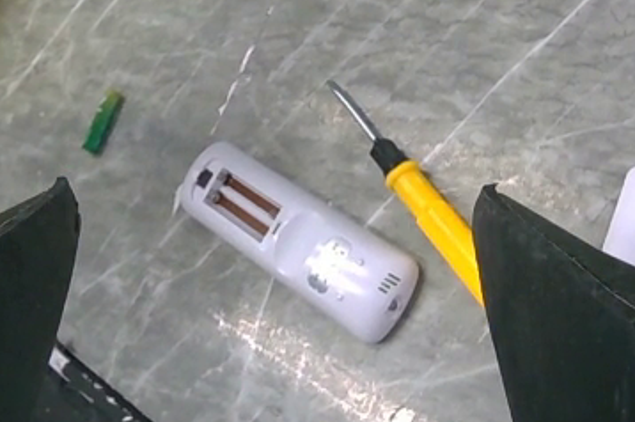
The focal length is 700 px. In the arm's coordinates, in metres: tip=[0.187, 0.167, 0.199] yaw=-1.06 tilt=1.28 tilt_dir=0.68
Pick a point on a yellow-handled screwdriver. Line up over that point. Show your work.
Yellow-handled screwdriver: pixel (451, 236)
Going straight down, the gripper lands at: (509, 295)
Gap right in the image ~ -0.018 m
Gap up in the image ~ 0.025 m
Image right, in the arm's axes = (cos(yaw), sin(yaw)) = (cos(-1.06), sin(-1.06)) = (0.489, -0.872)
Image up, in the arm's axes = (-sin(yaw), cos(yaw)) = (0.872, 0.489)
Move = gap right * image right + gap up * image up = -0.018 * (0.489, -0.872) + 0.025 * (0.872, 0.489) = (0.013, 0.028) m
Goal = tip + move = (0.187, 0.167) + (0.013, 0.028) = (0.200, 0.195) m
Length of the move = sqrt(0.013**2 + 0.028**2) = 0.031 m
Lined up to begin with (within 0.02 m)? 0.031 >= 0.02, so no
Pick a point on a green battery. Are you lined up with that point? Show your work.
Green battery: pixel (103, 121)
Going straight down, the gripper lands at: (509, 295)
Gap right in the image ~ -0.246 m
Gap up in the image ~ 0.123 m
Image right, in the arm's axes = (cos(yaw), sin(yaw)) = (cos(-1.06), sin(-1.06)) = (0.489, -0.872)
Image up, in the arm's axes = (-sin(yaw), cos(yaw)) = (0.872, 0.489)
Move = gap right * image right + gap up * image up = -0.246 * (0.489, -0.872) + 0.123 * (0.872, 0.489) = (-0.013, 0.275) m
Goal = tip + move = (0.187, 0.167) + (-0.013, 0.275) = (0.174, 0.442) m
Length of the move = sqrt((-0.013)**2 + 0.275**2) = 0.275 m
Lined up (within 0.02 m)? 0.275 >= 0.02, so no
